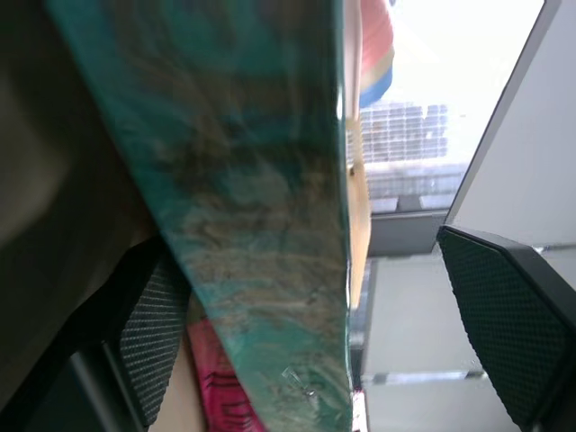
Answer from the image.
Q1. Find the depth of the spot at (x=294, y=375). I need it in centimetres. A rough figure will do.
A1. Approximately 11 centimetres

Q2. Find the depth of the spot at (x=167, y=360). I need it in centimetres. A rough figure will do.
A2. Approximately 7 centimetres

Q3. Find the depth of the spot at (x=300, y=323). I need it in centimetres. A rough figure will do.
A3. Approximately 9 centimetres

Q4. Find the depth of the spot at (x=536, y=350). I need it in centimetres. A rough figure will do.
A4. Approximately 6 centimetres

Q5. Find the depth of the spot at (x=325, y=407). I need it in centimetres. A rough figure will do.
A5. Approximately 12 centimetres

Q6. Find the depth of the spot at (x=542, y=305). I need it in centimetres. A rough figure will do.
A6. Approximately 6 centimetres

